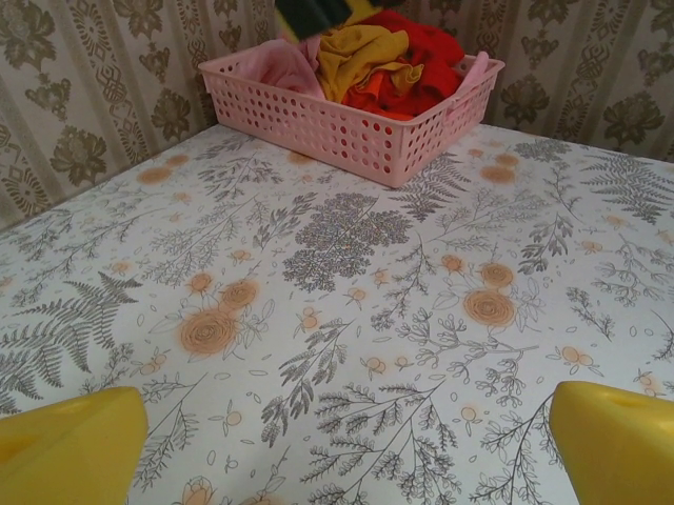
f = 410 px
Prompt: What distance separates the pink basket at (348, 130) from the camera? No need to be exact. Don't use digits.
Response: Forty-six centimetres.

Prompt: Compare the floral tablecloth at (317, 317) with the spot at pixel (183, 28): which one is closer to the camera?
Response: The floral tablecloth at (317, 317).

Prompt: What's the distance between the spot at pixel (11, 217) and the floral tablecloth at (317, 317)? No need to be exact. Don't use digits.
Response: Thirty-eight centimetres.

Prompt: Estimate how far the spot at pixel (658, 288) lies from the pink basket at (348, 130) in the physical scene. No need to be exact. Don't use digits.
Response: Thirty-three centimetres.

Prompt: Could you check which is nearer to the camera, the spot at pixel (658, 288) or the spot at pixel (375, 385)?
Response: The spot at pixel (375, 385).

